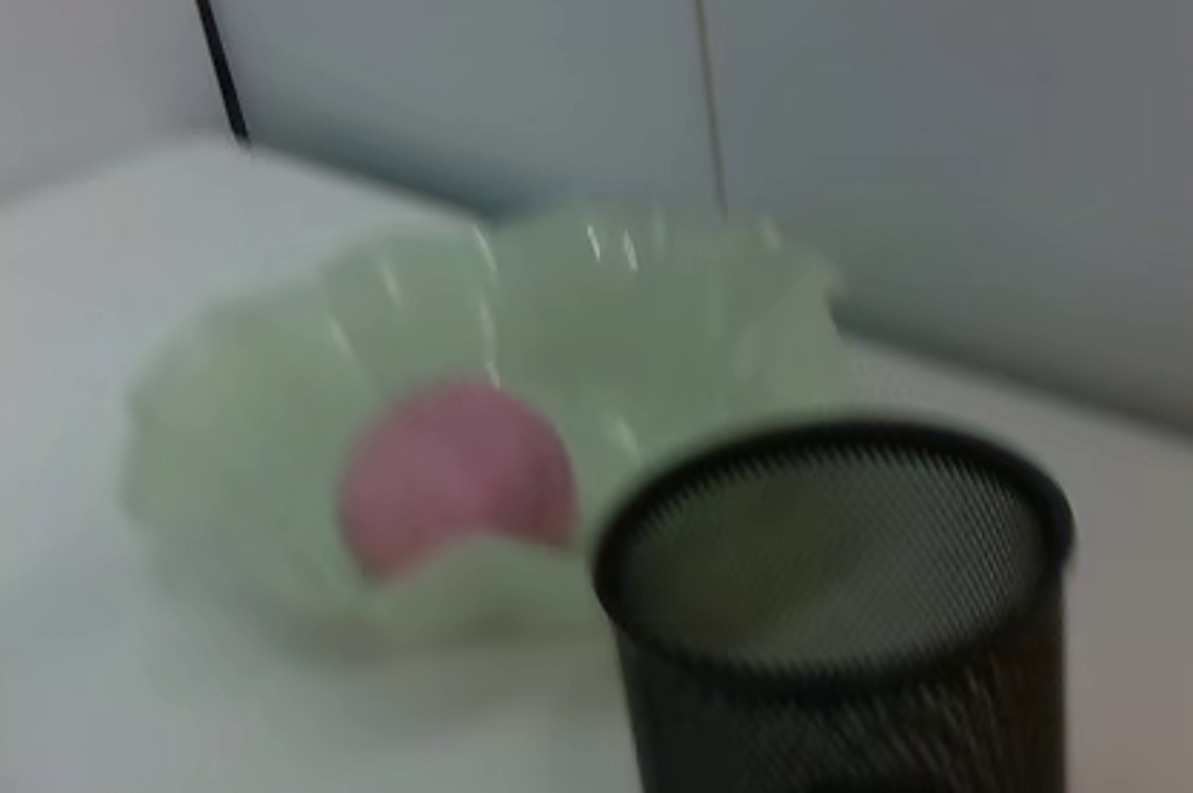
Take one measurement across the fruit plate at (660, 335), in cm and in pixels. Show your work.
True size ~ 20.2 cm
Edge pixels: (127, 454), (844, 399)
Size in pixels = sqrt((844 - 127)**2 + (454 - 399)**2) = 719 px
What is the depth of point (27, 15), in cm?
83.4
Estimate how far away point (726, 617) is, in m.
0.34
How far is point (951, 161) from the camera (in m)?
0.52
